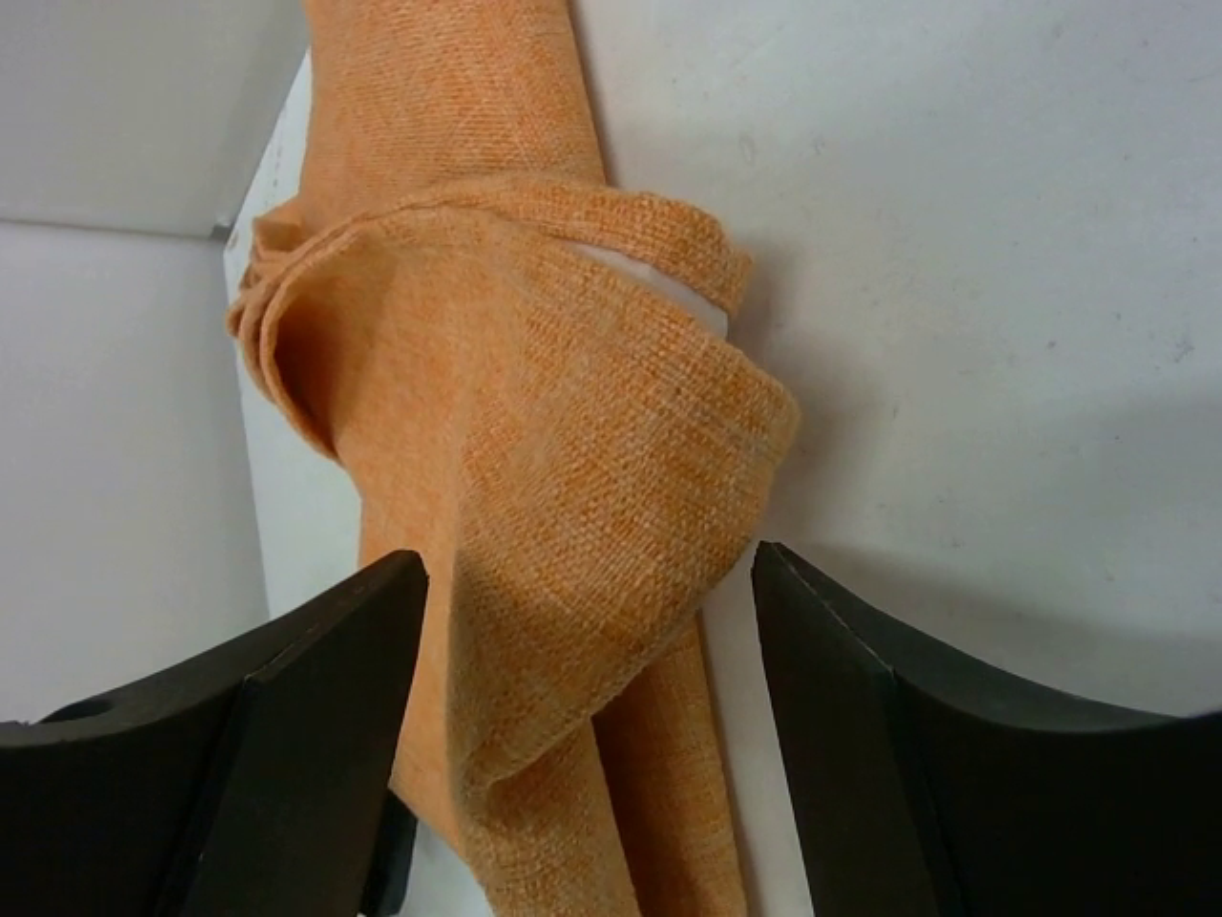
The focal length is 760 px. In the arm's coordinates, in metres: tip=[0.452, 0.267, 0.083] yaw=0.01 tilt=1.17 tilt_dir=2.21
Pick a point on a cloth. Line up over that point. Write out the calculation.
Cloth: at (541, 428)
Where the gripper would land: (588, 561)
Gap right in the image: about -0.006 m
Gap up in the image: about 0.026 m
Image right, in the arm's axes = (cos(yaw), sin(yaw)) = (cos(0.01), sin(0.01)) = (1.000, 0.010)
Image up, in the arm's axes = (-sin(yaw), cos(yaw)) = (-0.010, 1.000)
Move = gap right * image right + gap up * image up = -0.006 * (1.000, 0.010) + 0.026 * (-0.010, 1.000) = (-0.006, 0.026) m
Goal = tip + move = (0.452, 0.267) + (-0.006, 0.026) = (0.446, 0.293) m
Length of the move = sqrt((-0.006)^2 + 0.026^2) = 0.027 m
Lined up before moving (within 0.02 m)? 0.027 >= 0.02, so no
